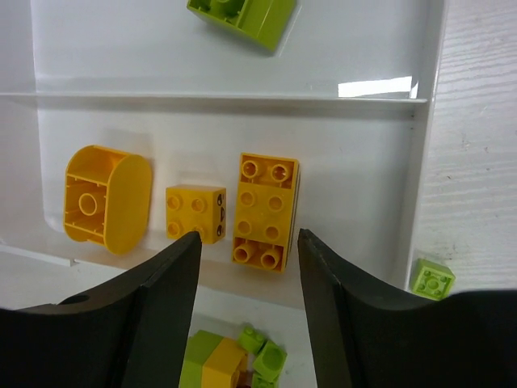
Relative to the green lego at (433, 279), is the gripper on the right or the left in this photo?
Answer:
left
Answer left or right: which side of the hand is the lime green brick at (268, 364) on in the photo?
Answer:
right
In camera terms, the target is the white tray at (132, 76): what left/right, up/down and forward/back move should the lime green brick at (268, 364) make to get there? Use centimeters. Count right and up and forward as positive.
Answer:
(-8.9, +18.3, +1.0)
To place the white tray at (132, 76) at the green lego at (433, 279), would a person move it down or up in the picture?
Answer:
down
